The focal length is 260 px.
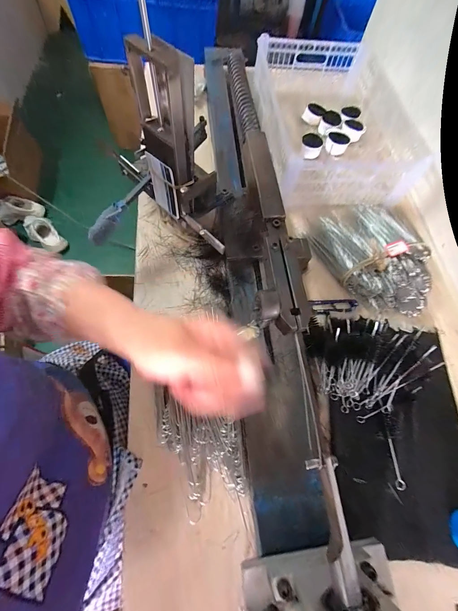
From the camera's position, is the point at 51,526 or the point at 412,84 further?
the point at 412,84

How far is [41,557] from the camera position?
0.178 meters

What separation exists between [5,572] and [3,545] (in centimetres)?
1.5

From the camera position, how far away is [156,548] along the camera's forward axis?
31.4cm

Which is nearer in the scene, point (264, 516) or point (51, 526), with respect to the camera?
point (51, 526)

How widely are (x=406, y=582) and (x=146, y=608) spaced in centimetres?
31.2

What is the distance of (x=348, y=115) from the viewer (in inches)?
23.49

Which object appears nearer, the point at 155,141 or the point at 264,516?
the point at 264,516

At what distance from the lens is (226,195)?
0.453m

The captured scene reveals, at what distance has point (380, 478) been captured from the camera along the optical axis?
347mm

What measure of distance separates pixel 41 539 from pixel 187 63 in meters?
0.413

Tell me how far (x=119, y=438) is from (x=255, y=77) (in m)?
0.820

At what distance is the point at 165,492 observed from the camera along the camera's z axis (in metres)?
0.335

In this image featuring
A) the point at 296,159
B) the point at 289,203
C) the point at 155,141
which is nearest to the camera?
the point at 155,141

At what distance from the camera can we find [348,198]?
21.70 inches

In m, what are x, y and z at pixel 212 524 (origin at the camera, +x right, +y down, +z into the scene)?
(-0.021, 0.277, 0.324)

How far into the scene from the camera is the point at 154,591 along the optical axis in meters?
0.301

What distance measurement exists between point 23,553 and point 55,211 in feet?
4.726

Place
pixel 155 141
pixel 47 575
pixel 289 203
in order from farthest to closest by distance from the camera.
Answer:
pixel 289 203
pixel 155 141
pixel 47 575

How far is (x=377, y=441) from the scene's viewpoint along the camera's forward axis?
367 millimetres

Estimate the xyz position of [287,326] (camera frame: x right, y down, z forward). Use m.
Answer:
(0.061, 0.022, 0.266)

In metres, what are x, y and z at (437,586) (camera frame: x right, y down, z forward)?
(0.256, 0.346, 0.316)

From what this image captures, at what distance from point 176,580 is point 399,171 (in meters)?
0.717
